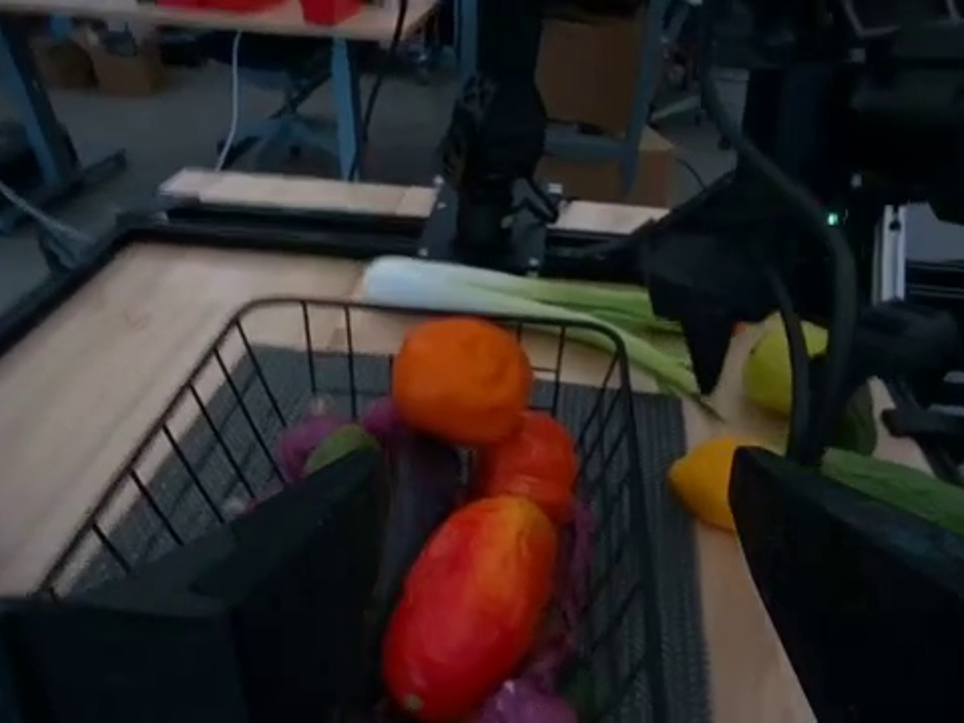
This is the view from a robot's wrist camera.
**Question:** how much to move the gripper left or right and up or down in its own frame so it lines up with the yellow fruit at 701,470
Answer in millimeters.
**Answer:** Move the gripper 107 mm right and 144 mm down.

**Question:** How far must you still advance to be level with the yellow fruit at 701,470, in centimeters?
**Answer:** 26.4 cm from the fingertips.

